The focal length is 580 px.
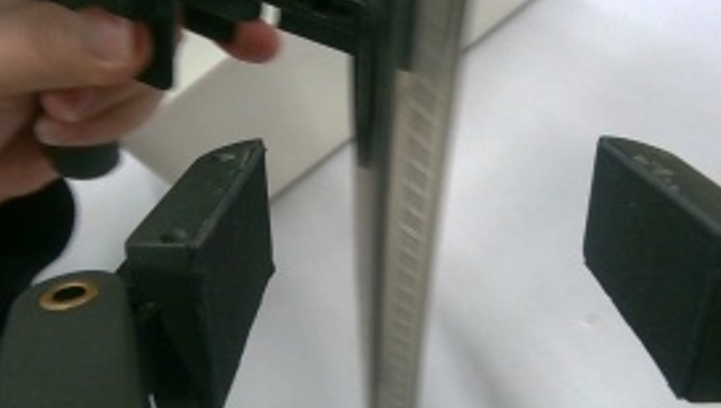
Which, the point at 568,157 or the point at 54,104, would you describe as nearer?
the point at 54,104

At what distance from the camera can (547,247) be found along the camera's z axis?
25.3 cm

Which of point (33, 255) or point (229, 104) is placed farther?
point (229, 104)

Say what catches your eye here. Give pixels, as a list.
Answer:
- case (404, 313)

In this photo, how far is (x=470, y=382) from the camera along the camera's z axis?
9.18 inches

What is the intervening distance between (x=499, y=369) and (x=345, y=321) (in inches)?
3.11

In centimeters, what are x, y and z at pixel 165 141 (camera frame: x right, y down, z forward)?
(-9.6, -3.1, 29.1)

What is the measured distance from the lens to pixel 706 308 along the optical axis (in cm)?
7.3

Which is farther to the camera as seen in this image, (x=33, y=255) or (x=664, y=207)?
(x=33, y=255)

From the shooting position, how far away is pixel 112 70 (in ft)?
0.491

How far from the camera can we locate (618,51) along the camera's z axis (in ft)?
0.990

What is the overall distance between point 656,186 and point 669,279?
0.014 m

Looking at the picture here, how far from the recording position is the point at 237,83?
0.949 ft

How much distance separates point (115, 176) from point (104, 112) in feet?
0.959

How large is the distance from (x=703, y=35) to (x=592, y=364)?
0.602 ft

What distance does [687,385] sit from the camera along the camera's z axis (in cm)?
7.9

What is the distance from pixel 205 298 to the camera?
75mm

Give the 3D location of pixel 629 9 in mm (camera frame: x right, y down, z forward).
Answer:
(153, -111, 317)
